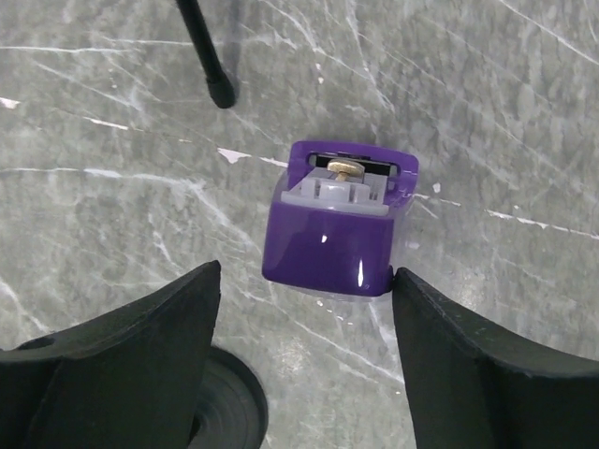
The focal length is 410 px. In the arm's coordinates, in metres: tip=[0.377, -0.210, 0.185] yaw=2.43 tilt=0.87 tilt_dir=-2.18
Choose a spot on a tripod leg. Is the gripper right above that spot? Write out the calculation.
Tripod leg: at (219, 86)
Going straight down, the gripper lands at: (305, 274)
Gap right in the image ≈ -0.088 m
Gap up in the image ≈ 0.117 m
Image right, in the arm's axes = (cos(yaw), sin(yaw)) = (cos(2.43), sin(2.43)) = (-0.757, 0.653)
Image up, in the arm's axes = (-sin(yaw), cos(yaw)) = (-0.653, -0.757)
Move = gap right · image right + gap up · image up = -0.088 · (-0.757, 0.653) + 0.117 · (-0.653, -0.757) = (-0.010, -0.146) m
Goal = tip + move = (0.377, -0.210) + (-0.010, -0.146) = (0.367, -0.356) m
Distance to move = √((-0.010)² + (-0.146)²) = 0.146 m
Lined up (within 0.02 m)? 0.146 ≥ 0.02, so no
